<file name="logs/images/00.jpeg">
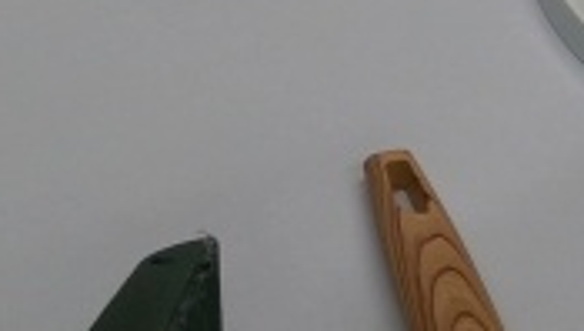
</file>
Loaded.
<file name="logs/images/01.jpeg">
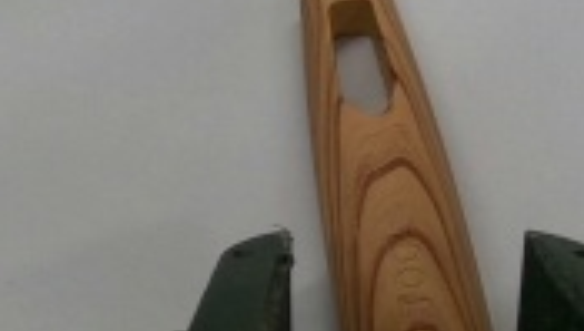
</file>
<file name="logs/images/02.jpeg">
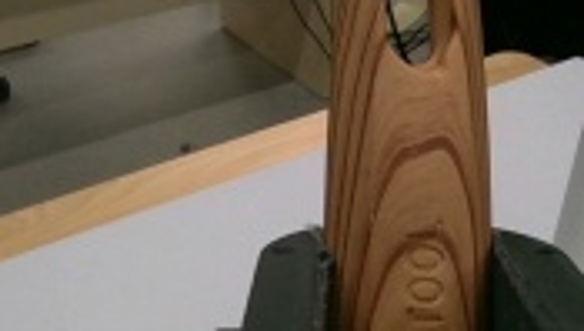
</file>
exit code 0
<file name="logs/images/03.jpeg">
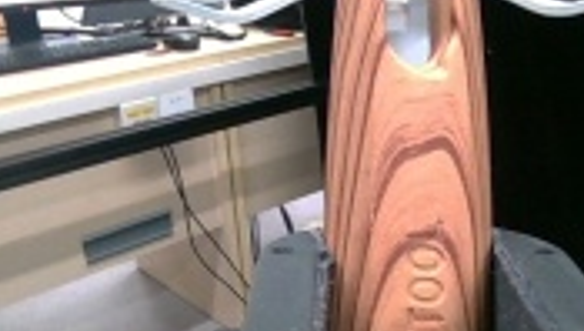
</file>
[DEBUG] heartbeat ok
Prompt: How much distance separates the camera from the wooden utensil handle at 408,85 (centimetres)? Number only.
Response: 10.1

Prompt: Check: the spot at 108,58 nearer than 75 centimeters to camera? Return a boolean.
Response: false

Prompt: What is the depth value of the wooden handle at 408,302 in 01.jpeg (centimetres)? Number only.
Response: 11.3

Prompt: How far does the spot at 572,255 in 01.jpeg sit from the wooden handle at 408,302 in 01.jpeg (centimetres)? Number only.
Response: 3.2

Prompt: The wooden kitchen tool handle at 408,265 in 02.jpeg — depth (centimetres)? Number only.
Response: 9.4

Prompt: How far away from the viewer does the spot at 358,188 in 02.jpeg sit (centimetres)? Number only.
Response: 9.8

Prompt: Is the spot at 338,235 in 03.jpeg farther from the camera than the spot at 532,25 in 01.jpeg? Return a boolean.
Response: false

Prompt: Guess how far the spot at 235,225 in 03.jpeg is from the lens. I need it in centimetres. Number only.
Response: 185.4

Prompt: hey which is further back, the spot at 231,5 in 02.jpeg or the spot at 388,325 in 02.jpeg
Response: spot at 231,5 in 02.jpeg

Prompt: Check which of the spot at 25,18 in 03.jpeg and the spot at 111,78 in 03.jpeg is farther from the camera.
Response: spot at 25,18 in 03.jpeg

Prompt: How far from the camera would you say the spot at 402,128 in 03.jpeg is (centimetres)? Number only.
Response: 10.0

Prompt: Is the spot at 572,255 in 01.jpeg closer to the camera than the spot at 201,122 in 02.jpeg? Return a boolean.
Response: true

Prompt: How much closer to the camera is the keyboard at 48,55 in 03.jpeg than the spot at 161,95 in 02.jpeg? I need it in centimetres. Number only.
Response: 30.9

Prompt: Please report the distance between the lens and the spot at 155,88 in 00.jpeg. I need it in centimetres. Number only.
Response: 24.9

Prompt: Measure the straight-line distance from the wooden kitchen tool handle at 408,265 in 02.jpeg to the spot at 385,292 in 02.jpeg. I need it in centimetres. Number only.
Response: 0.5

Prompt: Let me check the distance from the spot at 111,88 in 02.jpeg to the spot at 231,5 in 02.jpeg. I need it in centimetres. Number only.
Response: 46.6

